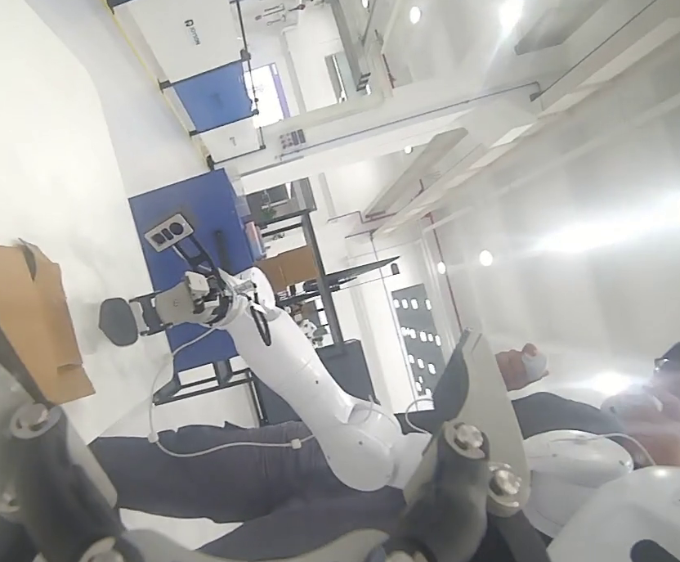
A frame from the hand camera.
Input: Does the camera see pixel (68, 413) from a shorter distance than pixel (69, 278)? Yes or no?
Output: yes
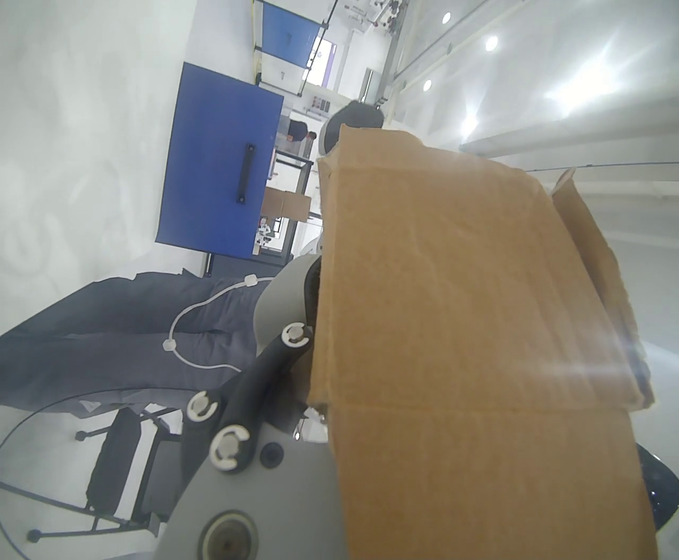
Input: Does the camera see pixel (282, 202) from a shorter distance than pixel (395, 15)? Yes or no?
Output: yes
